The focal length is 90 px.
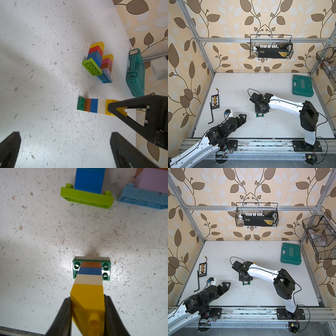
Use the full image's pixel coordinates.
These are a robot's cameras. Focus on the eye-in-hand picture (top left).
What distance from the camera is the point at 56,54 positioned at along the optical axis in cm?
19.8

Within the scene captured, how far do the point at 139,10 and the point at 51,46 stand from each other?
0.606 m

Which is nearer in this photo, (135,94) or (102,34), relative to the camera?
(102,34)

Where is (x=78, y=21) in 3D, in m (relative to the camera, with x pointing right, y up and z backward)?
(-0.017, 0.170, -0.272)

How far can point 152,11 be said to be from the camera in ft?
1.919

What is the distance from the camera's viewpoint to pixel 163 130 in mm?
160

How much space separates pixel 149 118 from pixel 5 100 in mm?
223

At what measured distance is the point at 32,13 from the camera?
0.517 feet

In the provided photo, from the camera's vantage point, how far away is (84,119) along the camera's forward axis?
0.265 m

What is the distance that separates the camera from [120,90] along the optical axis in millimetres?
511

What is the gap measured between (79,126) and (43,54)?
187 mm

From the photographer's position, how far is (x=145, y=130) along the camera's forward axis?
0.173 m

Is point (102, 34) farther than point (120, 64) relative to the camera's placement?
No

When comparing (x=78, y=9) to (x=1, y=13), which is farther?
(x=78, y=9)

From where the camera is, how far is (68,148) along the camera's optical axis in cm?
21.1

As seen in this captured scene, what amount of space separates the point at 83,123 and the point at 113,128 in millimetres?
202

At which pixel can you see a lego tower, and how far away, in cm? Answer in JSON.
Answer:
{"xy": [94, 106], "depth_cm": 23.5}

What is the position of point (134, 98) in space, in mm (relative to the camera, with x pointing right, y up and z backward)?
(91, -25, -196)
